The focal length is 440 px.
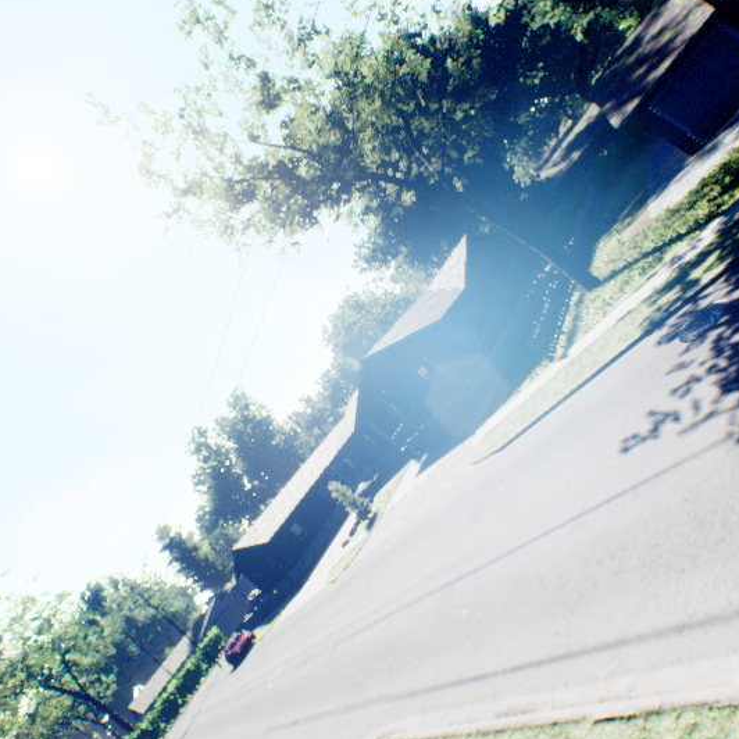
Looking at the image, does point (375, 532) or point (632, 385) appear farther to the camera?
point (375, 532)

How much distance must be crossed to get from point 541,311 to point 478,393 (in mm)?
8175

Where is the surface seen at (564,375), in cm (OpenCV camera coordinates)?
(640, 16, 1453)

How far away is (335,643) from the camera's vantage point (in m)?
17.6

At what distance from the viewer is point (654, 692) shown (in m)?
5.14

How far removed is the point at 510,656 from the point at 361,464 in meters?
44.2

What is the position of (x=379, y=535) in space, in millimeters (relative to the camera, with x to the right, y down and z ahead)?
(551, 8544, 23604)

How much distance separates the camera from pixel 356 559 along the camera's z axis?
25031 mm

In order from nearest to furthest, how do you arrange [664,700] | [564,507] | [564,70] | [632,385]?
[664,700]
[564,507]
[632,385]
[564,70]

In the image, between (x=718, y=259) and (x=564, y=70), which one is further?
(x=564, y=70)

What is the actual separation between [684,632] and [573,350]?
11.5m

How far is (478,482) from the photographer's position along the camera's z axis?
50.2 feet

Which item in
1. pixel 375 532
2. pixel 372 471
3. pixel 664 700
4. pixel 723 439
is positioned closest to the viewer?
pixel 664 700

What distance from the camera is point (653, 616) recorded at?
19.0 ft

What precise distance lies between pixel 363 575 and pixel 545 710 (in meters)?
15.6

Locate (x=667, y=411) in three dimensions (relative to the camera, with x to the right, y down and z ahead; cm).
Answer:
(560, 77, 835)

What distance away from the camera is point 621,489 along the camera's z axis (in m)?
8.05

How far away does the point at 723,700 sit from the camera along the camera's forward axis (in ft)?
14.3

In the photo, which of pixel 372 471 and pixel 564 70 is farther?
pixel 564 70

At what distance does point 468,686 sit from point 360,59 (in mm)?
25141

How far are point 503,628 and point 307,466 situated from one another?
4545 centimetres

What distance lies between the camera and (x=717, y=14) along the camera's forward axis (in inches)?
654

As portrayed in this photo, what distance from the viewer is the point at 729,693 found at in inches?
171
